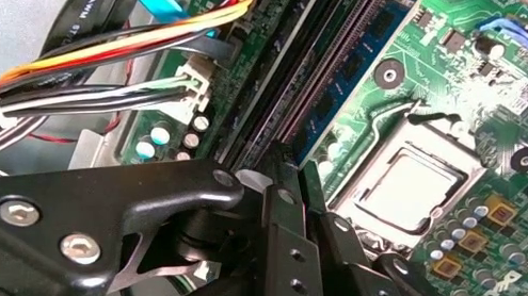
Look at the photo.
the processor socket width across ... 2.2 inches
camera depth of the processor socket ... 7.3 inches
